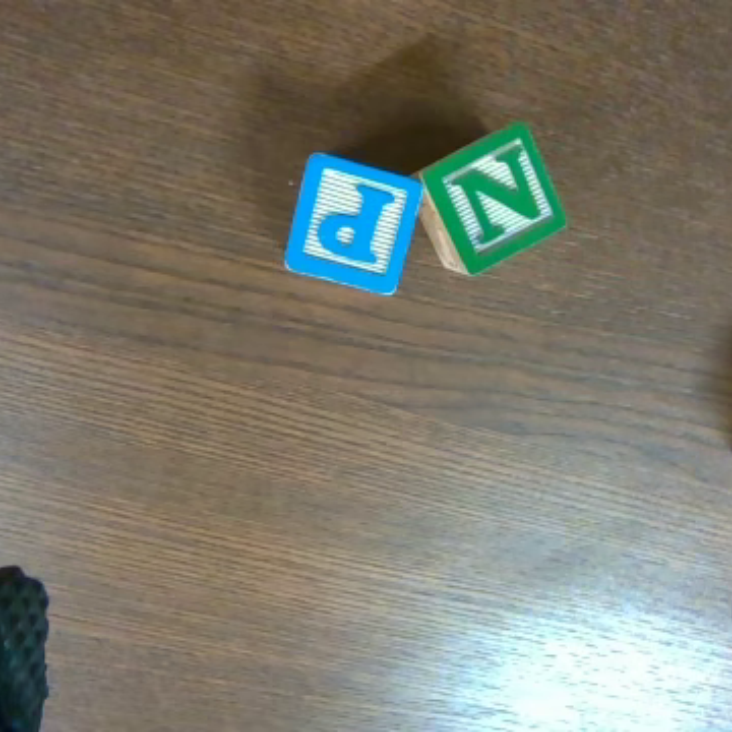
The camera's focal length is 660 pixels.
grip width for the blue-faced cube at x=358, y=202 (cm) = 2.9
